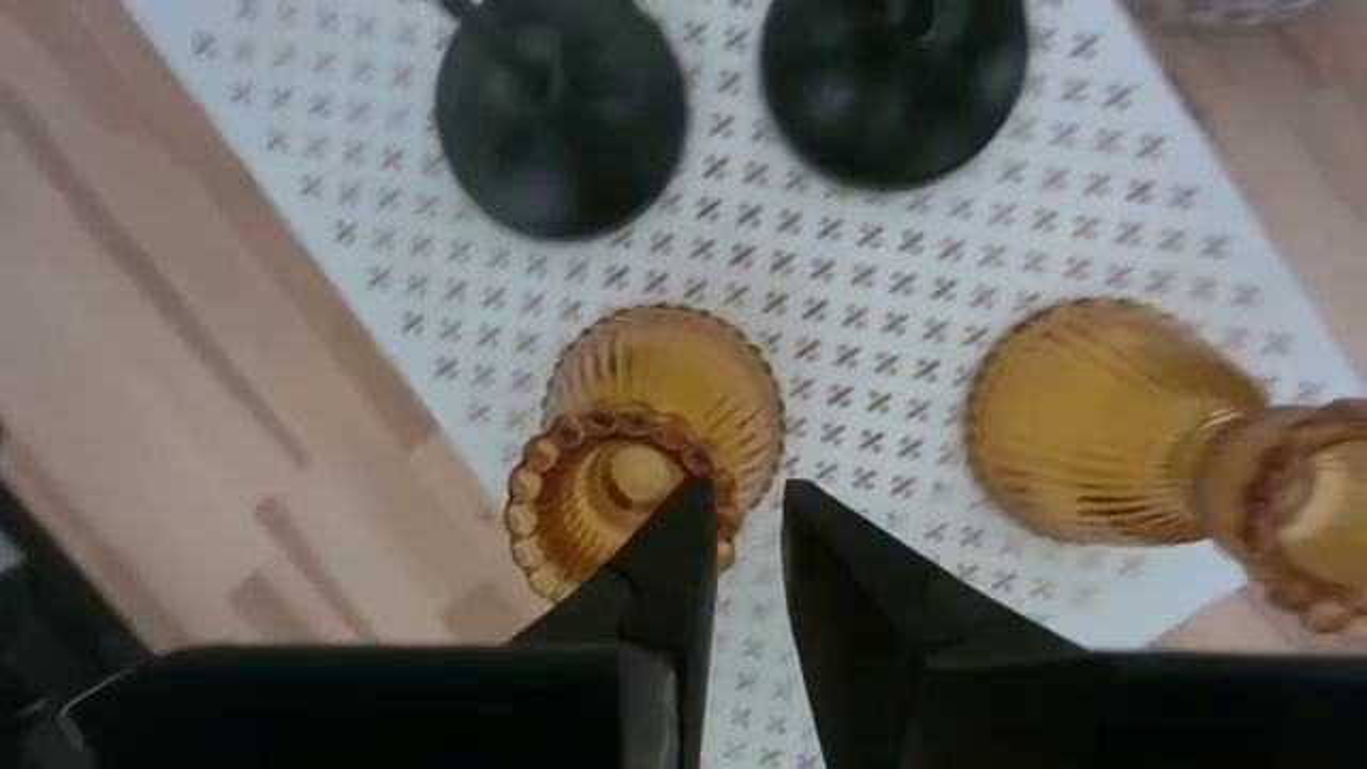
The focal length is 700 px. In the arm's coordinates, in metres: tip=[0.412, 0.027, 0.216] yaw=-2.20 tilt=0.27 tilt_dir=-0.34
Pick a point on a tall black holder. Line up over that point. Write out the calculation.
Tall black holder: pixel (893, 73)
Going straight down, the gripper lands at: (748, 450)
Error right in the image ≈ 0.029 m
Error up in the image ≈ 0.082 m
Image right, in the arm's axes = (cos(yaw), sin(yaw)) = (cos(-2.20), sin(-2.20)) = (-0.589, -0.808)
Image up, in the arm's axes = (-sin(yaw), cos(yaw)) = (0.808, -0.589)
Move = error right · image right + error up · image up = 0.029 · (-0.589, -0.808) + 0.082 · (0.808, -0.589) = (0.049, -0.072) m
Goal = tip + move = (0.412, 0.027) + (0.049, -0.072) = (0.461, -0.045) m
Distance to move = √(0.049² + (-0.072)²) = 0.087 m
Lined up before moving (within 0.02 m)? 0.087 ≥ 0.02, so no
